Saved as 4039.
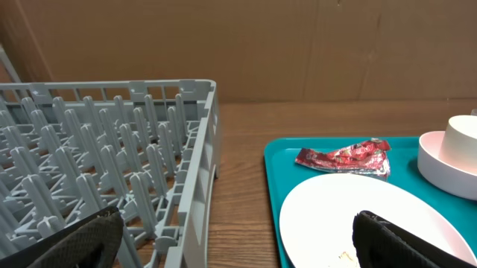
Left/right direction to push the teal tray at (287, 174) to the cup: right.
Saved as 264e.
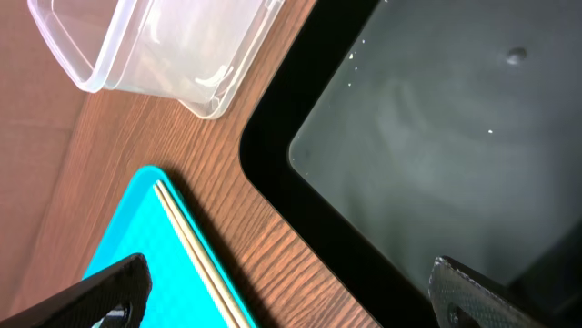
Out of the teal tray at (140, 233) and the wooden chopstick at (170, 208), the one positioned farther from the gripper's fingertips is the teal tray.
